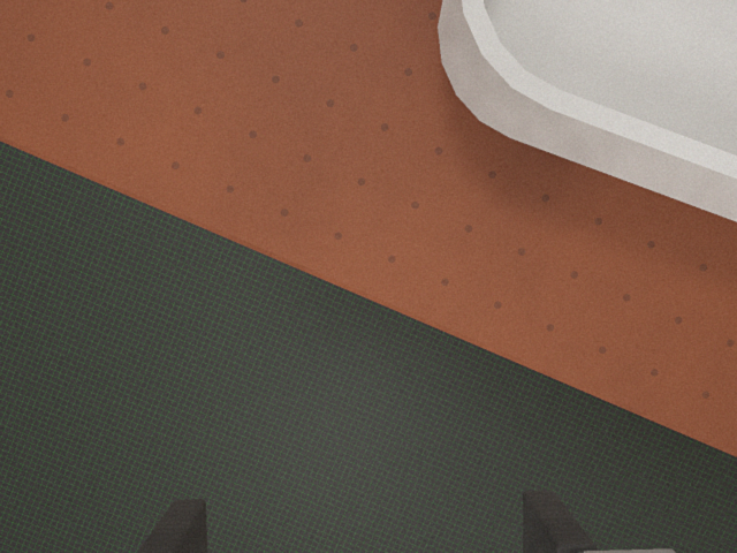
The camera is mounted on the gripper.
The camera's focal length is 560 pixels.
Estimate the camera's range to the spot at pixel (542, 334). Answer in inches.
The camera is 8.8 inches from the spot at pixel (542, 334).
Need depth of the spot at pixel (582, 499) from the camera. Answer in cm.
86.5 centimeters, roughly.
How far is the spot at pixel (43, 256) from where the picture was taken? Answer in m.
The depth is 0.835 meters.
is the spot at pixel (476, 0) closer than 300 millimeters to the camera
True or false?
true
